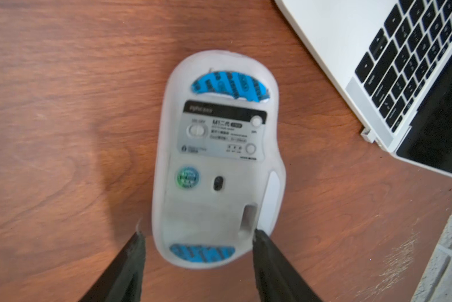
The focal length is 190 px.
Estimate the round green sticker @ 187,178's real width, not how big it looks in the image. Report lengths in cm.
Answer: In reality, the round green sticker @ 187,178 is 1.1 cm wide.
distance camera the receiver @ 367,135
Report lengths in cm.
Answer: The estimated depth of the receiver @ 367,135 from the camera is 18.5 cm.
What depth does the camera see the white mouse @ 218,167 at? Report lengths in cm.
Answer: In this image, the depth of the white mouse @ 218,167 is roughly 9.5 cm.
